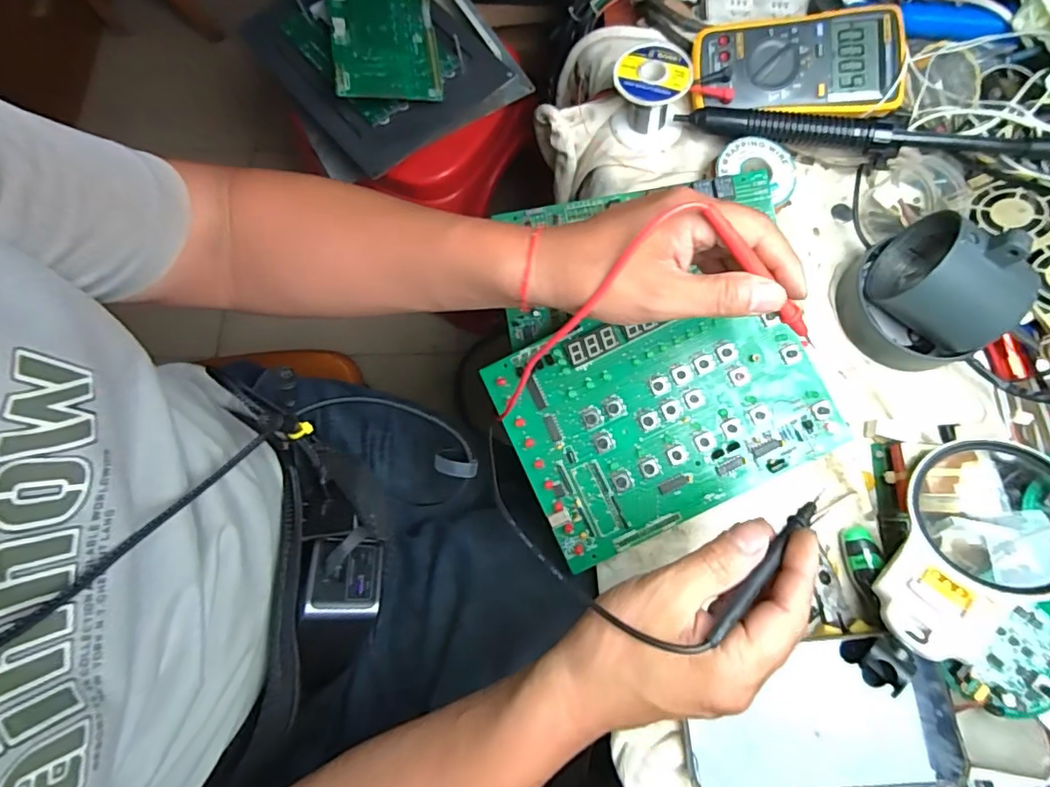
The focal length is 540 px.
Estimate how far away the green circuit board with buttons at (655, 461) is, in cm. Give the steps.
Edges: (525, 476), (801, 342)
Physical span ≈ 21.9 cm
Span in the image = √((801 − 525)² + (476 − 342)²) = 307 px
Depth = focal length × physical span / span in the image = 540 × 21.9 / 307 = 38.5 cm
